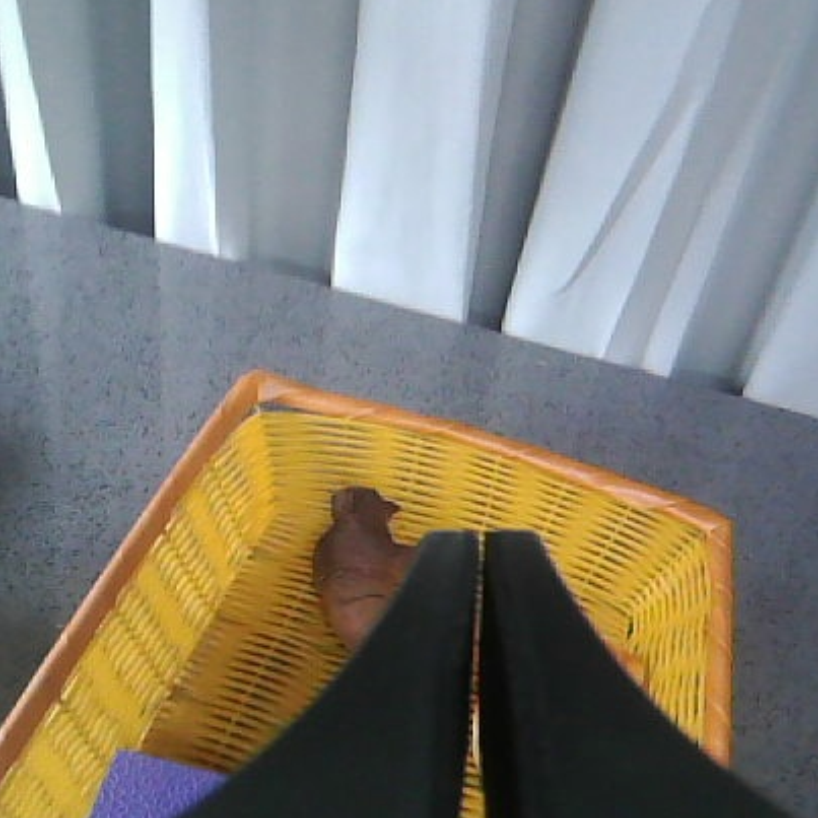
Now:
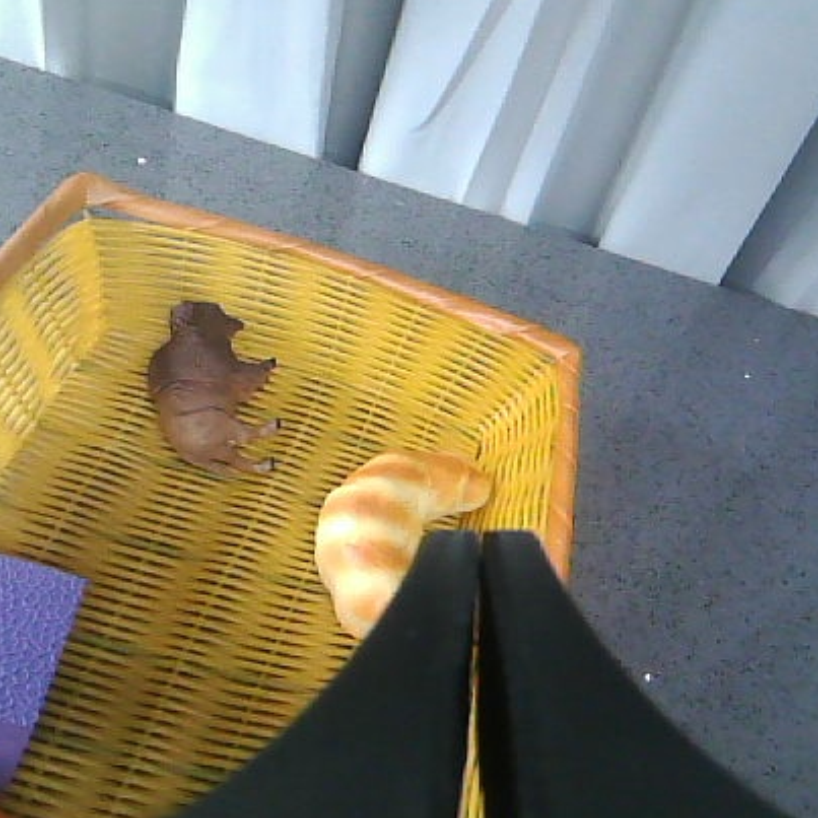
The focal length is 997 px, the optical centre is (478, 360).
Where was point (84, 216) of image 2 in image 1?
[255, 411]
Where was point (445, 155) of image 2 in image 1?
[586, 313]
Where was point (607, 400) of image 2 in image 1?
[760, 565]
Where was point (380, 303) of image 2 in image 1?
[528, 480]
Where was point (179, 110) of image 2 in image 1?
[336, 285]
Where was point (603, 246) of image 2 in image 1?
[747, 395]
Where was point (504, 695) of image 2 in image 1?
on the gripper
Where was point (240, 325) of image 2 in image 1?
[396, 508]
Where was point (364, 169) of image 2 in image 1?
[507, 329]
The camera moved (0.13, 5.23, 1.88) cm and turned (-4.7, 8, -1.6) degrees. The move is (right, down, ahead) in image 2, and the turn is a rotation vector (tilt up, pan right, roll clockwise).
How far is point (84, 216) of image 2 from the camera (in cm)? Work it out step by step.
Same point in image 1: (255, 411)
Lens distortion: small
With the camera's turn undone = (255, 411) rotated by (4.7, -8, 1.6) degrees = (103, 321)
Parallax in y = 321 - 216 = 105 px
Pixels from centre = 321 - 360 = -39 px
Depth = (focal length × move down - pixels from centre × move ahead) / parallax = (997 × 5.23 - (-39) × 1.88) / 105 = (5214.31 - (-73.32)) / 105 = 5287.63 / 105 = 50.4 cm
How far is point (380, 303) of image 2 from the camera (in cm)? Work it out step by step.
Same point in image 1: (528, 480)
Lens distortion: small
With the camera's turn undone = (528, 480) rotated by (4.7, -8, 1.6) degrees = (386, 397)
Parallax in y = 397 - 303 = 94 px
Pixels from centre = 397 - 360 = 37 px
Depth = (focal length × move down - pixels from centre × move ahead) / parallax = (997 × 5.23 - 37 × 1.88) / 94 = (5214.31 - 69.56) / 94 = 5144.75 / 94 = 54.7 cm
